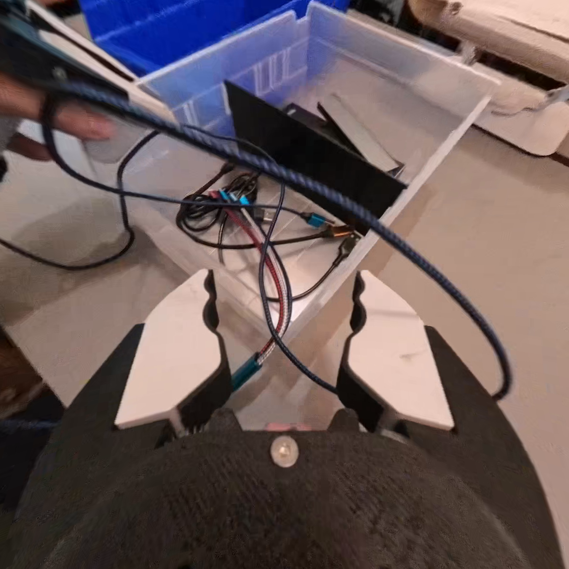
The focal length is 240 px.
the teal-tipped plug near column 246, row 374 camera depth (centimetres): 15.7
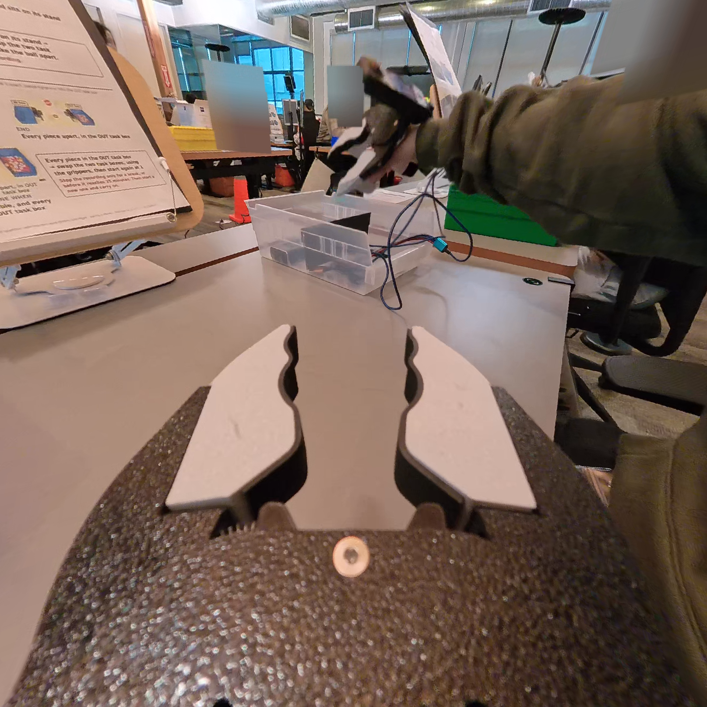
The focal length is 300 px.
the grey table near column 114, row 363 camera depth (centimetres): 32.3
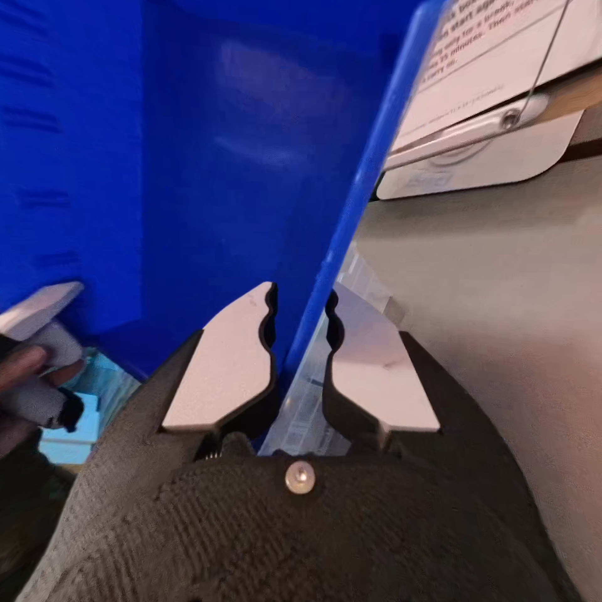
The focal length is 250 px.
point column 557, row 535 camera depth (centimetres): 15.7
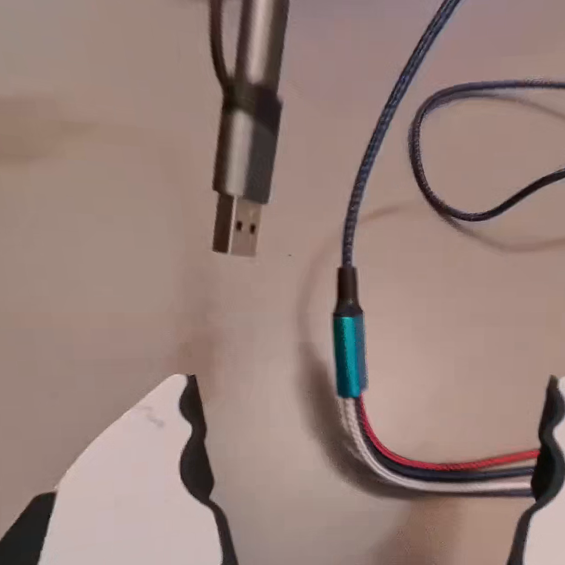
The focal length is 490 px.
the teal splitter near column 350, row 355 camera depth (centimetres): 14.7
